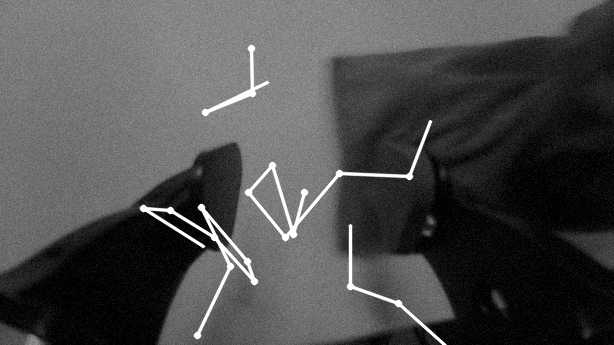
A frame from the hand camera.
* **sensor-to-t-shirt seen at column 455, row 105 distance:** 163 millimetres.
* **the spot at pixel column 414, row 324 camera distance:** 176 millimetres.
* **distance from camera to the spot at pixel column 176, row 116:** 167 millimetres.
